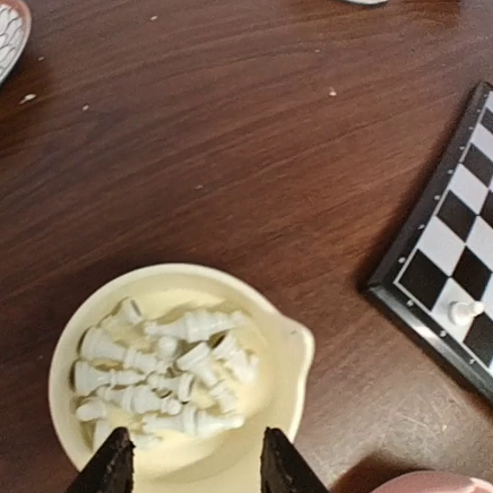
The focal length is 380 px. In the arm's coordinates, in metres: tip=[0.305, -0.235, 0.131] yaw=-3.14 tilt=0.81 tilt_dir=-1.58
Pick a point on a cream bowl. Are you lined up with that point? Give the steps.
Cream bowl: pixel (188, 472)
Where the gripper would land if lowered vertically: (195, 421)
Offset right in the image ~ -0.004 m
Offset up in the image ~ -0.031 m
Image right, in the arm's axes = (cos(yaw), sin(yaw)) = (cos(-3.14), sin(-3.14)) = (-1.000, -0.002)
Image up, in the arm's axes = (-sin(yaw), cos(yaw)) = (0.002, -1.000)
Move = offset right * image right + offset up * image up = -0.004 * (-1.000, -0.002) + (-0.031) * (0.002, -1.000) = (0.004, 0.031) m
New position = tip + move = (0.305, -0.235) + (0.004, 0.031) = (0.309, -0.204) m
Length of the move = sqrt(0.004**2 + 0.031**2) = 0.031 m
Lined up (within 0.02 m)? 0.031 >= 0.02, so no
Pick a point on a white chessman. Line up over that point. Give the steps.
White chessman: pixel (198, 325)
Where the gripper would land if lowered vertically: (195, 421)
Offset right in the image ~ 0.001 m
Offset up in the image ~ 0.050 m
Image right, in the arm's axes = (cos(yaw), sin(yaw)) = (cos(-3.14), sin(-3.14)) = (-1.000, -0.002)
Image up, in the arm's axes = (-sin(yaw), cos(yaw)) = (0.002, -1.000)
Move = offset right * image right + offset up * image up = 0.001 * (-1.000, -0.002) + 0.050 * (0.002, -1.000) = (-0.001, -0.050) m
New position = tip + move = (0.305, -0.235) + (-0.001, -0.050) = (0.304, -0.285) m
Length of the move = sqrt((-0.001)**2 + (-0.050)**2) = 0.050 m
Lined up before the move (within 0.02 m)? 0.050 >= 0.02, so no
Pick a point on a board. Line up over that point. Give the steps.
Board: pixel (469, 243)
Where the gripper would land if lowered vertically: (195, 421)
Offset right in the image ~ 0.195 m
Offset up in the image ~ 0.103 m
Image right, in the arm's axes = (cos(yaw), sin(yaw)) = (cos(-3.14), sin(-3.14)) = (-1.000, -0.002)
Image up, in the arm's axes = (-sin(yaw), cos(yaw)) = (0.002, -1.000)
Move = offset right * image right + offset up * image up = 0.195 * (-1.000, -0.002) + 0.103 * (0.002, -1.000) = (-0.195, -0.103) m
New position = tip + move = (0.305, -0.235) + (-0.195, -0.103) = (0.110, -0.338) m
Length of the move = sqrt((-0.195)**2 + (-0.103)**2) = 0.221 m
Lined up before the move (within 0.02 m)? 0.221 >= 0.02, so no
